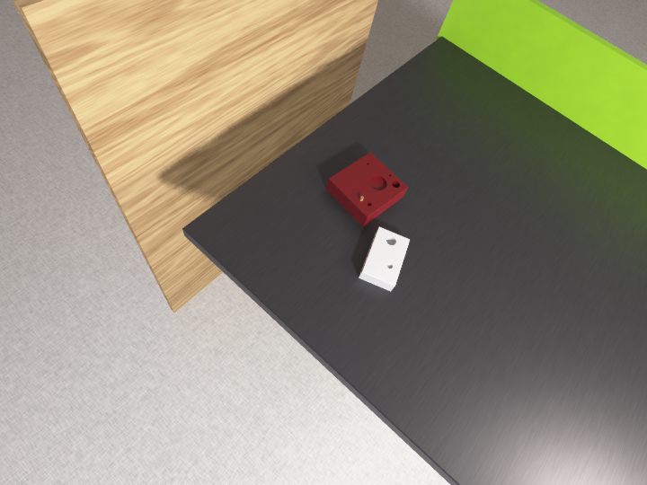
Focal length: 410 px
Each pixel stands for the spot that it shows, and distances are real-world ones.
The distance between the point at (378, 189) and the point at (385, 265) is 15.8 centimetres.
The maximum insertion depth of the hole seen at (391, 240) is 1.1 centimetres.
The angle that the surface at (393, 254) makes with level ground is 0 degrees.
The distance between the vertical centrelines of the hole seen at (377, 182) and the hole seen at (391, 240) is 12.0 centimetres.
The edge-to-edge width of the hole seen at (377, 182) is 3.4 centimetres.
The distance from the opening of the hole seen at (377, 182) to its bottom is 0.7 centimetres.
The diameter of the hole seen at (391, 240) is 1.8 centimetres.
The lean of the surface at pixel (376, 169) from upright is 90 degrees.
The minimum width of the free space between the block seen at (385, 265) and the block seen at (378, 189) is 2.4 centimetres.
